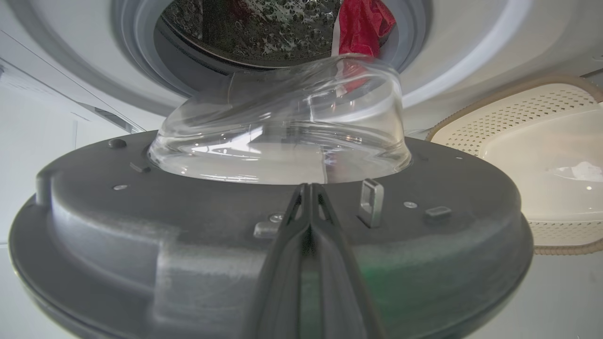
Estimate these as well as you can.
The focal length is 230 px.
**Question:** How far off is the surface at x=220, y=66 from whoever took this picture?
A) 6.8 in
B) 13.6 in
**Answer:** B

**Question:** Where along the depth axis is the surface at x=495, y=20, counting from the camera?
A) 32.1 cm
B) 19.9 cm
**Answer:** B

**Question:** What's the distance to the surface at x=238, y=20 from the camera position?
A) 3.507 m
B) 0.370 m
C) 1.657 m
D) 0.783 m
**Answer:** B

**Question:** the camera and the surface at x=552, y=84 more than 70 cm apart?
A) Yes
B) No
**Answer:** B

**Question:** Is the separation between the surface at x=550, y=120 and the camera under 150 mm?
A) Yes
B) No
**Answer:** B

